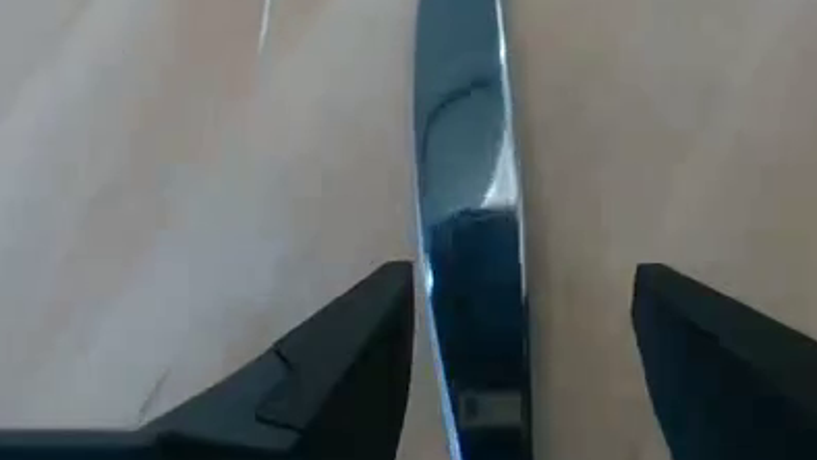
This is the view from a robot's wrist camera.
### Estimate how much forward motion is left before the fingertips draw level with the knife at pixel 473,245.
0.018 metres

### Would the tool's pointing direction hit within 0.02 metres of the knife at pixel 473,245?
yes

